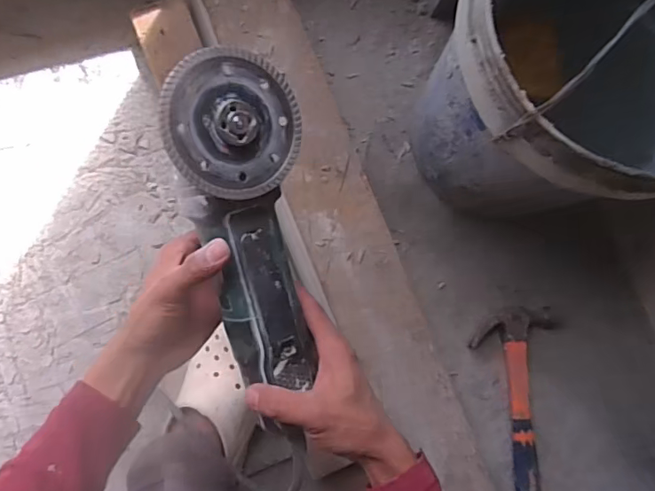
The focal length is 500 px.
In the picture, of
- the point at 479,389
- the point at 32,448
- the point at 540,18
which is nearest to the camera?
the point at 32,448

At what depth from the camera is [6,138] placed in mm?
652

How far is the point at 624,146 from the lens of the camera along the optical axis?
2.105ft

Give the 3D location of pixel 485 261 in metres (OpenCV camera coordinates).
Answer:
(0.235, 0.025, 0.761)

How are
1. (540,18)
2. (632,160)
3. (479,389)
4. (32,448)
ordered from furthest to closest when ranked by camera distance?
1. (479,389)
2. (632,160)
3. (540,18)
4. (32,448)

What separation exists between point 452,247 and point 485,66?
1.119ft

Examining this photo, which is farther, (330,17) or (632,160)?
(330,17)

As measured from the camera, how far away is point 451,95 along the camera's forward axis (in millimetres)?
560

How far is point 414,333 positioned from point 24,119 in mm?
594

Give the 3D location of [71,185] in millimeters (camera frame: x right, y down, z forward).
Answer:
(-343, -80, 658)

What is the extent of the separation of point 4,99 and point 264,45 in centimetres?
35.4

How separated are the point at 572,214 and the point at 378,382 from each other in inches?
15.00

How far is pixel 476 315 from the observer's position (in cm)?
75.4

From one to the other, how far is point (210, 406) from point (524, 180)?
43.8 cm

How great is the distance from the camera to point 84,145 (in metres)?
0.67

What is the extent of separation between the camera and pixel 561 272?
772 millimetres

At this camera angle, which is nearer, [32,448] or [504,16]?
[32,448]

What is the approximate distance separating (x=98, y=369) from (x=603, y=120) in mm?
662

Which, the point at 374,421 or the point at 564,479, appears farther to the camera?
the point at 564,479

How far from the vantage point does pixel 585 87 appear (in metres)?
0.68

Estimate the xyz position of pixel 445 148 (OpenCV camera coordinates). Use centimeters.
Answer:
(14.6, -12.0, 62.6)

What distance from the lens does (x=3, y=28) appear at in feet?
2.28

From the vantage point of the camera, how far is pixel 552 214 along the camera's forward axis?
0.75 m
